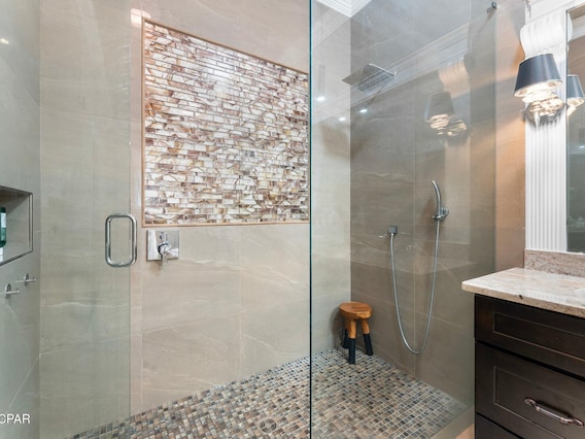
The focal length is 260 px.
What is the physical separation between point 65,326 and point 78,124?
1.04 m

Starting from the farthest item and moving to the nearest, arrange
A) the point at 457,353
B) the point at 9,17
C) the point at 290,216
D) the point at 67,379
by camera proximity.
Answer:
1. the point at 290,216
2. the point at 457,353
3. the point at 67,379
4. the point at 9,17

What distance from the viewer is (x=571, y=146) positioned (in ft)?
4.25

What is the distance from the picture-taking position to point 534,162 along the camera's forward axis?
4.54 feet

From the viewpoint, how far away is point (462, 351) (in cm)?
161

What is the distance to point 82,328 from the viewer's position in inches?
52.0

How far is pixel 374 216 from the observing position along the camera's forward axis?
1.72m

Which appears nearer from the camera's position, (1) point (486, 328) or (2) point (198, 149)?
(1) point (486, 328)

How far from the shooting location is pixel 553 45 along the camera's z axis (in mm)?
1306

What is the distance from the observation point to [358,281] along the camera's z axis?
1783mm

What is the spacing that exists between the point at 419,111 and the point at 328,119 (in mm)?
658

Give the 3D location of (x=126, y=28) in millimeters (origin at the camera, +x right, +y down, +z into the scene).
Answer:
(-989, -1133, 1493)

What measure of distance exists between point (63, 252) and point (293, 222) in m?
1.52

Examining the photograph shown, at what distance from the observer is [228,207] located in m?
1.92

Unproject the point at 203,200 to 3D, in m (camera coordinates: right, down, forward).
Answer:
(-0.64, -0.14, 1.82)

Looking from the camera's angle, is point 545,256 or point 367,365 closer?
point 545,256

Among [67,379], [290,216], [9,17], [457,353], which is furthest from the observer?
[290,216]

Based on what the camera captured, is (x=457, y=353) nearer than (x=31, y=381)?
No

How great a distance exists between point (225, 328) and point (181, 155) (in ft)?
4.21

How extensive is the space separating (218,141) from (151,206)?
2.15ft

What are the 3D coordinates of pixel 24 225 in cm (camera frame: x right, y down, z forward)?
(-123, 3, 114)

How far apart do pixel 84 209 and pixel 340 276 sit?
1.51m

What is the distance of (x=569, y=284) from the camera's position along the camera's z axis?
114 centimetres
